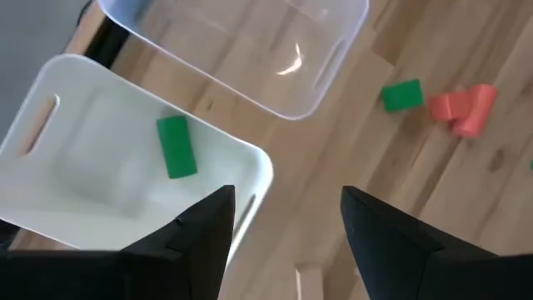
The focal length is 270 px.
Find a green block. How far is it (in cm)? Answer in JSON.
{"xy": [172, 130], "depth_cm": 26.6}
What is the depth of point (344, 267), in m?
0.339
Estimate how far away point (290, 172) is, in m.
0.319
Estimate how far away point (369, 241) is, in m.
0.085
